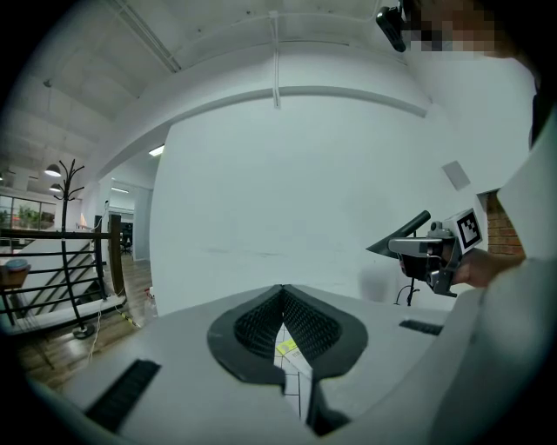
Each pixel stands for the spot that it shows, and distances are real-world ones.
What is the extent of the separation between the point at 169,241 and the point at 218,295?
0.536 meters

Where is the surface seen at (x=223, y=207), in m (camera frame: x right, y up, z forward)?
(-0.331, 0.080, 0.737)

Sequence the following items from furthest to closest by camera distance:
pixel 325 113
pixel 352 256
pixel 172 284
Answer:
pixel 172 284 → pixel 325 113 → pixel 352 256

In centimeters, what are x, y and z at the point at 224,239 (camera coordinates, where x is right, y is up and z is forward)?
(-31.9, -10.8, 72.1)

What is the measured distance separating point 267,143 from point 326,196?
0.474m

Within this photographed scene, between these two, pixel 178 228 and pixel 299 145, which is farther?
pixel 178 228

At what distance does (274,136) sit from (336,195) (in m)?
0.513

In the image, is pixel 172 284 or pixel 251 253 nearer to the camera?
pixel 251 253

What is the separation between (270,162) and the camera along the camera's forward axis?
717 millimetres

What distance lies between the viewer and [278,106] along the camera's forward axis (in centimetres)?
74.2

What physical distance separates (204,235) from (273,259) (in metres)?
0.447

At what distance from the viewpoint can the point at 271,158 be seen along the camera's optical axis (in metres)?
0.718

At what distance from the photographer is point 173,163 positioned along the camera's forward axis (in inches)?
32.97

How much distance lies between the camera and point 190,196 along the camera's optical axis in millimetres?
783

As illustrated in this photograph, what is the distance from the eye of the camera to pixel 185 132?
0.849m

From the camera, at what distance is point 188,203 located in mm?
781

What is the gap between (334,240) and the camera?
25.23 inches
